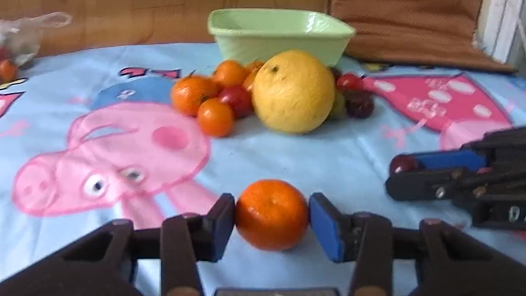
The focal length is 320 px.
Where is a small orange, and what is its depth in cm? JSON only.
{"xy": [271, 214], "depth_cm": 13.8}
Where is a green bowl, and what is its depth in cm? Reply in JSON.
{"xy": [281, 37], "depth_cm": 32.2}
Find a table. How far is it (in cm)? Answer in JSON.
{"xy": [56, 217], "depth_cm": 15.7}
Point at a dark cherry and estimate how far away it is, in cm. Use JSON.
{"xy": [401, 164], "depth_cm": 18.7}
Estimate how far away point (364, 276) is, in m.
0.066
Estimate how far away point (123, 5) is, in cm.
45.2
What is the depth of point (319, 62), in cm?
23.7
